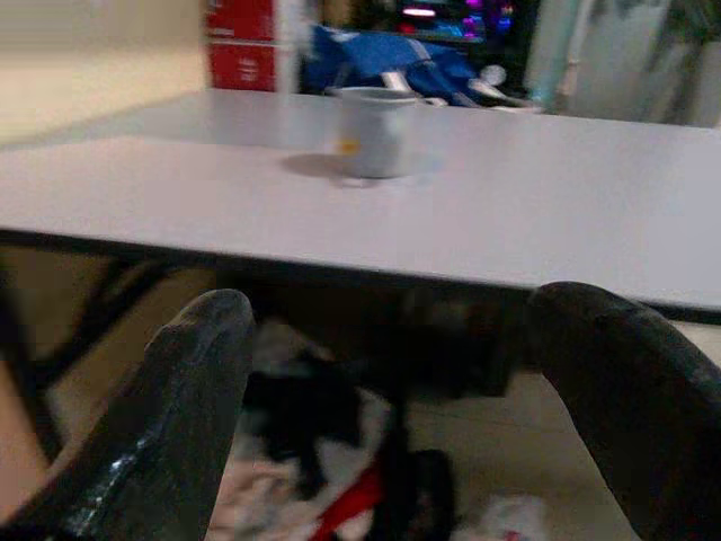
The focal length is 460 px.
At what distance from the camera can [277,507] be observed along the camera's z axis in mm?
643

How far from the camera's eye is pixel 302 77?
40.59 inches

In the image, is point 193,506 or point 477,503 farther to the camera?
point 477,503

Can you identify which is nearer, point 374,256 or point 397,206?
point 374,256

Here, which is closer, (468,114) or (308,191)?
(308,191)

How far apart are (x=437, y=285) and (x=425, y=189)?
168 millimetres

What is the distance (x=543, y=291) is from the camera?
94 millimetres

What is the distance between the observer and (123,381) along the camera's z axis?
0.065 metres

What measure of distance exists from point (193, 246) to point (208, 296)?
239mm

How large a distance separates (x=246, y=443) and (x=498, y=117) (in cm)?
68.4

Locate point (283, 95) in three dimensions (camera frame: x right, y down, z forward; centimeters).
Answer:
(-14.8, -34.0, 89.7)

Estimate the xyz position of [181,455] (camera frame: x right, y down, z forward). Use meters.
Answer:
(-0.024, 0.026, 0.062)

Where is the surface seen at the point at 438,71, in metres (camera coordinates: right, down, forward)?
(0.178, -0.429, 0.994)

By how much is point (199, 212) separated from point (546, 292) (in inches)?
12.72

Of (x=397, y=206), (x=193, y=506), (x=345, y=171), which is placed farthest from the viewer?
(x=345, y=171)

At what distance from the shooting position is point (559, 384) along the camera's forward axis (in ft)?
0.295

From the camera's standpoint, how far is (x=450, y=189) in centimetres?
43.3

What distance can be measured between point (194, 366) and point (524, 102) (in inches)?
41.09

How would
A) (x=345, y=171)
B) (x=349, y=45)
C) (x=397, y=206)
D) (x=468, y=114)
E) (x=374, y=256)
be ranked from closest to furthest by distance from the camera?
1. (x=374, y=256)
2. (x=397, y=206)
3. (x=345, y=171)
4. (x=468, y=114)
5. (x=349, y=45)

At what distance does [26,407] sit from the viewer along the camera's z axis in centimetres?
49.7

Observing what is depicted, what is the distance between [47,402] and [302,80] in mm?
809

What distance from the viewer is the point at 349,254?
1.009 feet

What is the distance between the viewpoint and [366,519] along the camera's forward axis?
2.260 ft
